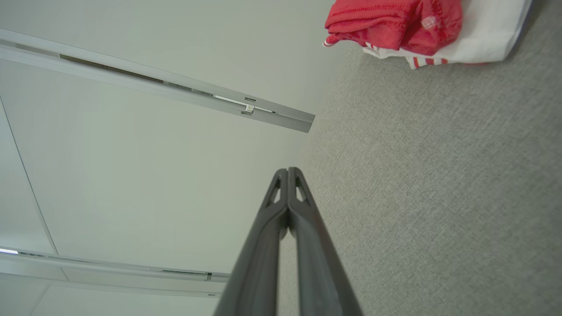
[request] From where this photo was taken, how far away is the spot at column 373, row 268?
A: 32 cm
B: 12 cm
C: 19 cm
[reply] C
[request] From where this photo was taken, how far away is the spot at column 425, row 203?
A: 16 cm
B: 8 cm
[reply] A
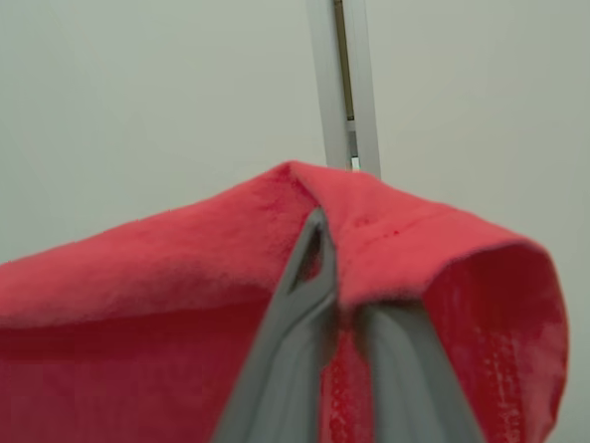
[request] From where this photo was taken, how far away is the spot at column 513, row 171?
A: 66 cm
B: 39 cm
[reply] A
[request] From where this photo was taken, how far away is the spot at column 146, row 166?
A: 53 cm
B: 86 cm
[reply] B
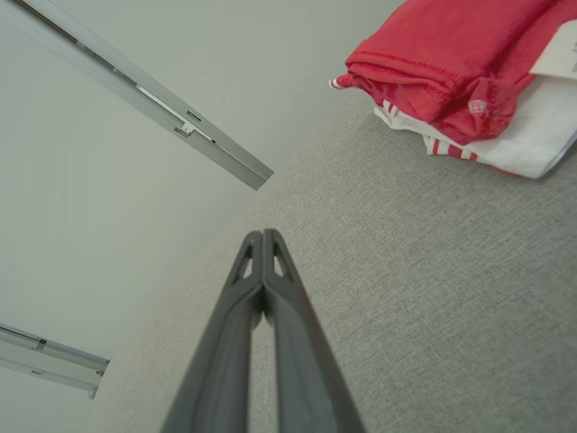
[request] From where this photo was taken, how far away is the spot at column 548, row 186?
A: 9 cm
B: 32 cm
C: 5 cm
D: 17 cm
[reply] D
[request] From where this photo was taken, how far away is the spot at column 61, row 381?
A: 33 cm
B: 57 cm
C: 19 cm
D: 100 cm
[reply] D
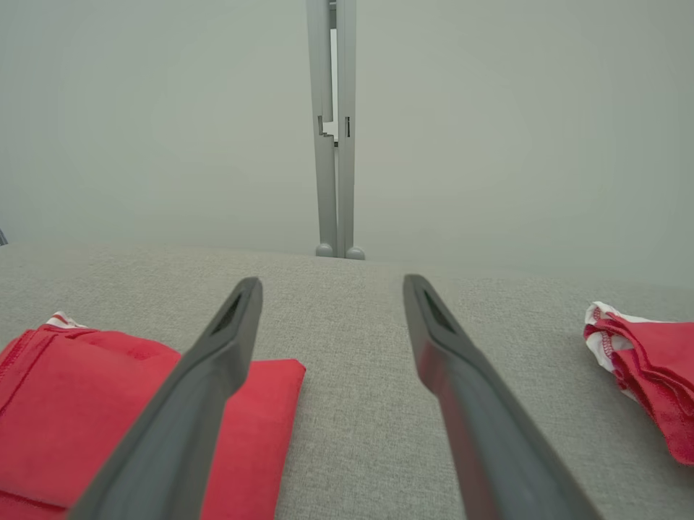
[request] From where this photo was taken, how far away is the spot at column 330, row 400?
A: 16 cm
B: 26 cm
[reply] B
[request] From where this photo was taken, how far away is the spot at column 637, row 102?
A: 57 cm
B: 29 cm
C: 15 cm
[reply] A
